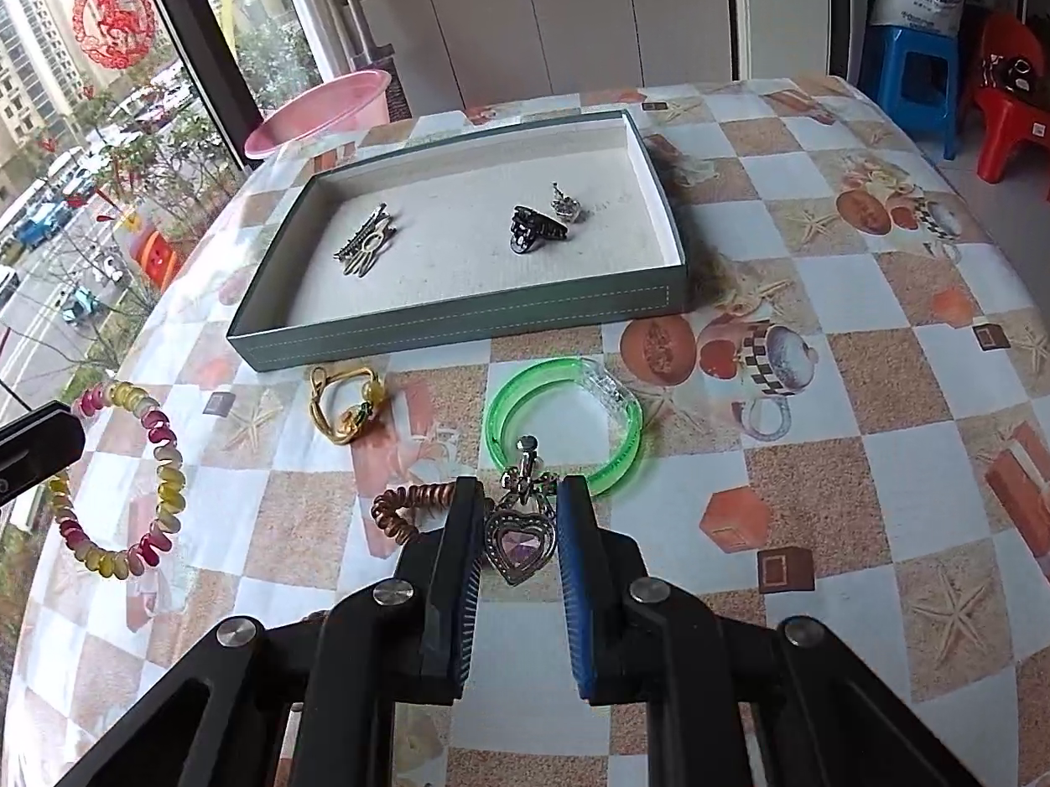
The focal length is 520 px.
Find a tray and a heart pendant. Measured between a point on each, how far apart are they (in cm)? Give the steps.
Tray: pixel (448, 278), depth ≈ 33.6 cm
Heart pendant: pixel (518, 543), depth ≈ 11.7 cm
Offset across the image ≈ 10.9 cm
Depth offset = 33.6 - 11.7 = 21.9 cm
Straight-line distance = √(offset across the image² + depth offset²) = √(10.9² + 21.9²) = 24.5 cm
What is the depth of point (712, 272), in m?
0.30
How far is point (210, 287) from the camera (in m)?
0.40
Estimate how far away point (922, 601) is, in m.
0.15
